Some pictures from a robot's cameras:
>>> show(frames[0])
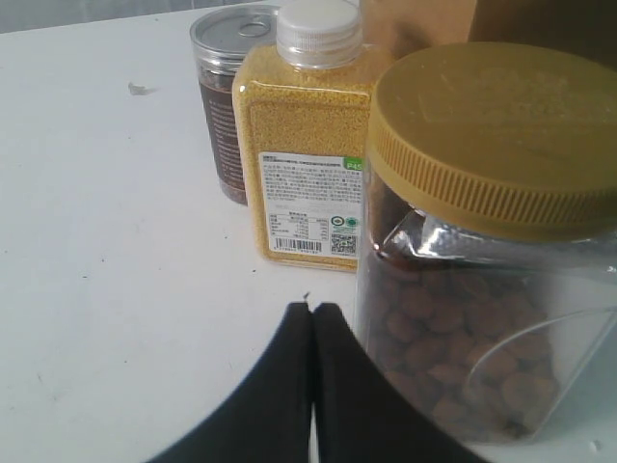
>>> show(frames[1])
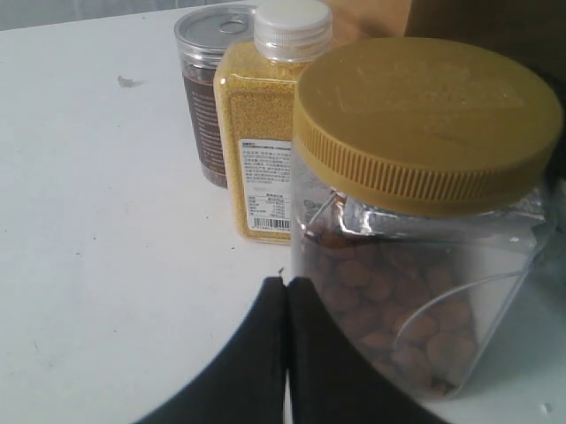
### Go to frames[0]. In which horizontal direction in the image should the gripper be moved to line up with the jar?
right

